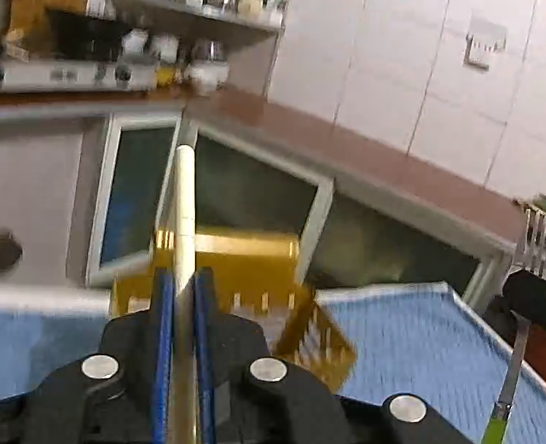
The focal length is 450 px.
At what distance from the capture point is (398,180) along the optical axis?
124.1 centimetres

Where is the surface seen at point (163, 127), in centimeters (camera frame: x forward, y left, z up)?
(135.8, 34.0, 29.7)

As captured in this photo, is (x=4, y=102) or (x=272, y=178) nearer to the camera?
(x=4, y=102)

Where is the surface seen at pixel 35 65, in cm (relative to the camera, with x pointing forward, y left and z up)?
(94.3, 57.4, 38.0)

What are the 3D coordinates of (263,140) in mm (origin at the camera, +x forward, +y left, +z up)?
(1286, 24, 233)

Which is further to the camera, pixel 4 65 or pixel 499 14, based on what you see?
pixel 499 14

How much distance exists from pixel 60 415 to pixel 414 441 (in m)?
0.06

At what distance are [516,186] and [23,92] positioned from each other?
1.61 meters

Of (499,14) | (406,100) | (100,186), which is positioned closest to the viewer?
(100,186)

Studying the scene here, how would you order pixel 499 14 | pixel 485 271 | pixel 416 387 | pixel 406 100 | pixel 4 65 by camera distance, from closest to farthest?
1. pixel 416 387
2. pixel 4 65
3. pixel 485 271
4. pixel 499 14
5. pixel 406 100

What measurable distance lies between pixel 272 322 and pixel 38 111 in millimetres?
870

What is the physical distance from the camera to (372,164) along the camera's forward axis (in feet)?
4.35

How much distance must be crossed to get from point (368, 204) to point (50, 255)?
95.6 centimetres

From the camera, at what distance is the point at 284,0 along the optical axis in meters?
1.72

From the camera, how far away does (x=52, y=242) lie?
4.146 feet

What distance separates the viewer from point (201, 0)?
1610 millimetres

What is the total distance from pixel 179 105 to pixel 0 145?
595mm

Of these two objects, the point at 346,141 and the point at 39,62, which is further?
the point at 346,141

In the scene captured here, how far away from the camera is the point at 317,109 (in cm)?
179.9

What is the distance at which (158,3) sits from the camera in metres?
1.53

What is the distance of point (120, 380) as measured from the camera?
0.07m

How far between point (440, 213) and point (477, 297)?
0.24 metres

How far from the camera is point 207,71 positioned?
173.9cm
